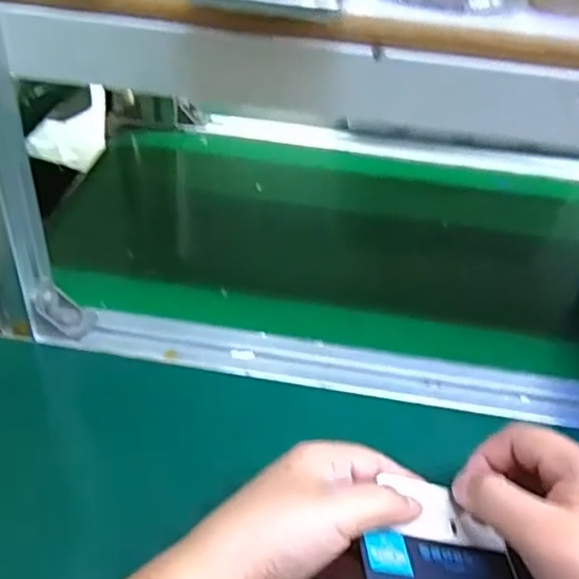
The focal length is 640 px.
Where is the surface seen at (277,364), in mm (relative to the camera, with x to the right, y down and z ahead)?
(-9, 54, 454)

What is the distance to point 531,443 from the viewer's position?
1.060ft

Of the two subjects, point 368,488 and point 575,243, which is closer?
point 368,488

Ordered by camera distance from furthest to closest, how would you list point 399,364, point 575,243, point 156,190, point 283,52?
point 156,190, point 575,243, point 399,364, point 283,52

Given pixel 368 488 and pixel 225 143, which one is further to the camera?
pixel 225 143

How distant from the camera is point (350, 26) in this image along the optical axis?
12.83 inches

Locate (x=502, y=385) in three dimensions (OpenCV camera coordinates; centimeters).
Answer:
(15.4, 7.0, 46.2)

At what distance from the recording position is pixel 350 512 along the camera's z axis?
0.281 meters

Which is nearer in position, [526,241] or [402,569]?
[402,569]

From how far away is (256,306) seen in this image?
51.1cm

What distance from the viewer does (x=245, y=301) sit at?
20.16 inches

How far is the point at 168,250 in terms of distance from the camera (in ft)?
2.762

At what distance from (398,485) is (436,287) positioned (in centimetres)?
47.0

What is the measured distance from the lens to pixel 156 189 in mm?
822

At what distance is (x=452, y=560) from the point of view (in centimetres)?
31.6

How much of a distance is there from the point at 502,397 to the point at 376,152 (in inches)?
14.01

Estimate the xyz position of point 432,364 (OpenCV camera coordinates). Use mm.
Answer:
(105, 55, 467)

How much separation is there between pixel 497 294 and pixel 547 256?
73 millimetres

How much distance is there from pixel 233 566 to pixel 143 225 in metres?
0.619

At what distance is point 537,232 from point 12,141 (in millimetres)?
538

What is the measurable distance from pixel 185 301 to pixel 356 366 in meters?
0.146

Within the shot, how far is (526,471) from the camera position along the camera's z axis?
325mm

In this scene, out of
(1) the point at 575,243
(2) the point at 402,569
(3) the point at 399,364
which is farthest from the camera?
(1) the point at 575,243
